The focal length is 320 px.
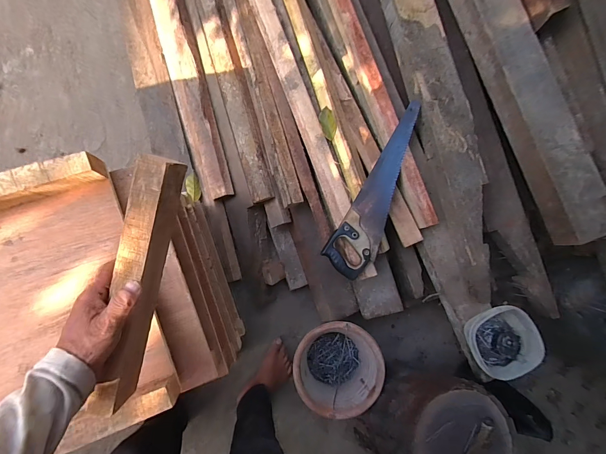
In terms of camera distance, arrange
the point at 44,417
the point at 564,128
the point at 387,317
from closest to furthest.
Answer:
the point at 44,417
the point at 564,128
the point at 387,317

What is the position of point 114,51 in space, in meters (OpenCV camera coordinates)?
(-0.631, -0.590, 1.083)

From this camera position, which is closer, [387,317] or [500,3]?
[500,3]

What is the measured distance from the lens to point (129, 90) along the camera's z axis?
107.6cm

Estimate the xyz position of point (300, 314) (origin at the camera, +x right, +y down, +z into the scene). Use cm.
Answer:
(-0.9, 28.9, 106.3)

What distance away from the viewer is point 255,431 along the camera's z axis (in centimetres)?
80.7

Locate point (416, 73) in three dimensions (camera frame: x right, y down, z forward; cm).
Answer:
(30.9, -41.9, 87.8)

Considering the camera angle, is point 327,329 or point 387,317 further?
point 387,317

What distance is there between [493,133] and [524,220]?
28.0 cm

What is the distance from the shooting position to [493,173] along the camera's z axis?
101.6 centimetres

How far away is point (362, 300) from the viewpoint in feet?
3.133

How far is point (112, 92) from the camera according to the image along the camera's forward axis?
1075mm

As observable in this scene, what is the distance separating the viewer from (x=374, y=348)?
92.9 centimetres

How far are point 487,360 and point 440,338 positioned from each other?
0.251 meters

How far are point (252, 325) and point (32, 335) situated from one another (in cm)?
61.1

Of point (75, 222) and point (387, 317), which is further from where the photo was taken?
point (387, 317)

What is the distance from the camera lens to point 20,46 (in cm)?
104.7

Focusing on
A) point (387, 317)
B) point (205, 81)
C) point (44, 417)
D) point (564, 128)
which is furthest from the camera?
point (387, 317)

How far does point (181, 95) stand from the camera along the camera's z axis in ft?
3.304

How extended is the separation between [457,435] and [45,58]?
5.264 ft

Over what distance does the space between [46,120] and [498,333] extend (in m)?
1.485

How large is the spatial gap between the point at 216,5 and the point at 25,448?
42.76 inches

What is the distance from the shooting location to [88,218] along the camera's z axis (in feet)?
1.749
